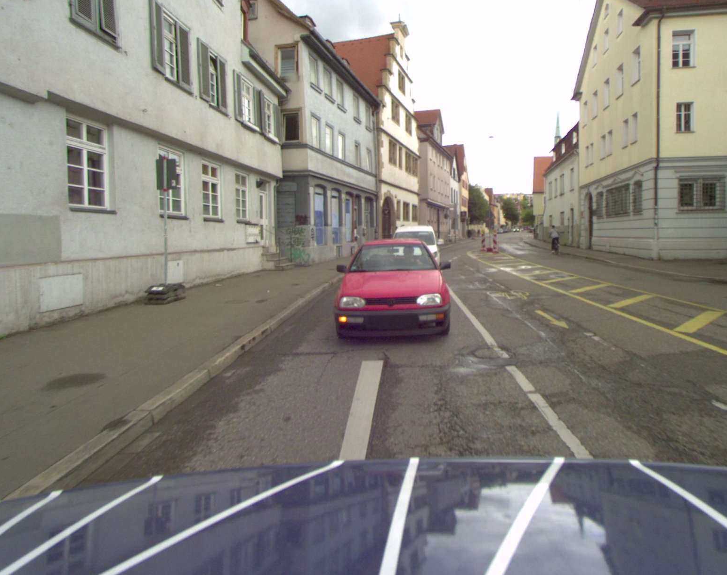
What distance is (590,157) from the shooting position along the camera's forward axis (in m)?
25.8

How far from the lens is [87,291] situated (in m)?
8.10

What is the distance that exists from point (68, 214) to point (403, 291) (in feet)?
19.9

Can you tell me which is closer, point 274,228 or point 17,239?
point 17,239

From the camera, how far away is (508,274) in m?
14.3

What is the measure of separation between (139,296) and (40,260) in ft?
7.56

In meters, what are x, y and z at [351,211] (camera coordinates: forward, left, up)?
(23.29, 0.52, 4.19)

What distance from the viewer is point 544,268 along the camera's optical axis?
52.3ft

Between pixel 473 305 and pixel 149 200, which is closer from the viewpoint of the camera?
pixel 473 305

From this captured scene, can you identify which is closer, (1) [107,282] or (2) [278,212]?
(1) [107,282]

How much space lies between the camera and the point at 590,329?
6398 millimetres

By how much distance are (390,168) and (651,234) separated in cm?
1665

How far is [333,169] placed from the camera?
66.2 feet

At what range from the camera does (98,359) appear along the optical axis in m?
6.05

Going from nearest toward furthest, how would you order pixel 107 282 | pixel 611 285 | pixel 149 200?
pixel 107 282 → pixel 149 200 → pixel 611 285

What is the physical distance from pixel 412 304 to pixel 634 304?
18.1ft

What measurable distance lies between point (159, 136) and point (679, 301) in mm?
11736

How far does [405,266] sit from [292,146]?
11634mm

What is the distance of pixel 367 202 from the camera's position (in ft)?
85.6

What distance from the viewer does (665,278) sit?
41.6ft

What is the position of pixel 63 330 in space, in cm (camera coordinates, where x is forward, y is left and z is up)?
(760, 470, -63)

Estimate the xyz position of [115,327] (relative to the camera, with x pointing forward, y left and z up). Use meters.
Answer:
(7.82, 4.06, -0.61)

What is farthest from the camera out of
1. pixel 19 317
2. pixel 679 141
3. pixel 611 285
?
pixel 679 141
